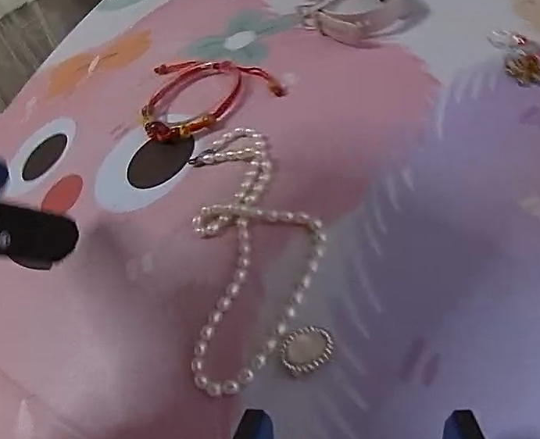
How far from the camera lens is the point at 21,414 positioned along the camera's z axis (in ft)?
0.631

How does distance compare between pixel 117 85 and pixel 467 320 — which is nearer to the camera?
pixel 467 320

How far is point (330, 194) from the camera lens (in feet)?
0.660

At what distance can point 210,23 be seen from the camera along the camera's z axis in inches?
13.17

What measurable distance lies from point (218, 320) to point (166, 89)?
16.8 cm

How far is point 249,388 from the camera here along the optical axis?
0.163 meters

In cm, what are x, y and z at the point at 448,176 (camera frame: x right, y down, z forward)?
(7.3, -1.9, 18.7)

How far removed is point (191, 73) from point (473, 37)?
167mm

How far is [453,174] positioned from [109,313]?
0.161 metres

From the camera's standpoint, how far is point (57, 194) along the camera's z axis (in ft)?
0.898

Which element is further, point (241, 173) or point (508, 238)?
point (241, 173)

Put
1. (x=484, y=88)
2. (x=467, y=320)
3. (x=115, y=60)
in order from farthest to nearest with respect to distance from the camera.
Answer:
(x=115, y=60), (x=484, y=88), (x=467, y=320)

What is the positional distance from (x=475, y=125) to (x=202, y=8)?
0.249m

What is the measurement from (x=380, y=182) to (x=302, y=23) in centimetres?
15.0

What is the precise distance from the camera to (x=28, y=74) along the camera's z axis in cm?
142.4

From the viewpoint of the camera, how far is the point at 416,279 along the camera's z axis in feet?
0.544

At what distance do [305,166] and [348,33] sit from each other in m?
0.095

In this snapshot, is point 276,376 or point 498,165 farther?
point 498,165

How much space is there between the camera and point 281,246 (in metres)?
0.193

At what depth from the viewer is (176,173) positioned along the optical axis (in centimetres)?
24.3

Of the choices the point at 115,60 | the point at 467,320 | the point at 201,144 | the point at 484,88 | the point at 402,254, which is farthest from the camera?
the point at 115,60

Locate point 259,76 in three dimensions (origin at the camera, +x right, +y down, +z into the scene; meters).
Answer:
(-0.008, -0.083, 0.270)

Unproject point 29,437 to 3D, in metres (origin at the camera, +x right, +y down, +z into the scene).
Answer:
(-0.116, 0.092, 0.184)
